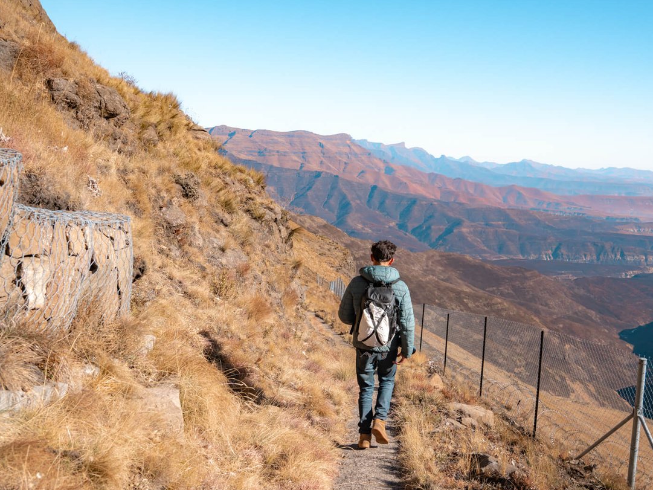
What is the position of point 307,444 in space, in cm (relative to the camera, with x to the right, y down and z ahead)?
(-17, 200, 466)

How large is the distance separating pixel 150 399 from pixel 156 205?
16.6 ft

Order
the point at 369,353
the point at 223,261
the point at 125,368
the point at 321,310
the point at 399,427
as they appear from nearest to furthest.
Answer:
1. the point at 125,368
2. the point at 369,353
3. the point at 399,427
4. the point at 223,261
5. the point at 321,310

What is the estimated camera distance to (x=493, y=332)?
55.9 m

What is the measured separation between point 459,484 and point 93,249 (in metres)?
4.06

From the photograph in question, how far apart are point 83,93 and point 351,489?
26.5 ft

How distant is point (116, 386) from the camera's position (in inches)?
145

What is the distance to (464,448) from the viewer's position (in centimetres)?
540

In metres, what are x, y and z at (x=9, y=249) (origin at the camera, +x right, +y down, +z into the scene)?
(-2.26, 0.03, 3.57)

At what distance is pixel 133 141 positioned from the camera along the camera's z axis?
30.5 ft

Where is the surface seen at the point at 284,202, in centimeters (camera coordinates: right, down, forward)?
(-146, -157, 1720)

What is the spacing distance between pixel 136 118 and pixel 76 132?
7.82ft

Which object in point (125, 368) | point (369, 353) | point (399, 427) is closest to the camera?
point (125, 368)

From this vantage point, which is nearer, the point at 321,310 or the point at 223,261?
the point at 223,261

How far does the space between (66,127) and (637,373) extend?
872cm

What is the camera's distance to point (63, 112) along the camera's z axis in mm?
8084

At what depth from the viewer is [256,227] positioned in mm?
12232

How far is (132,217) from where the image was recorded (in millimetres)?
7112

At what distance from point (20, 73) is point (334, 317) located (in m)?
9.61

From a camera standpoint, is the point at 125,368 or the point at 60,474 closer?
the point at 60,474

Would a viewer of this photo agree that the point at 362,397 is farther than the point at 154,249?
No

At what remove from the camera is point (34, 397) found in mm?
3000

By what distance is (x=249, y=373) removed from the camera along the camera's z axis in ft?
19.1
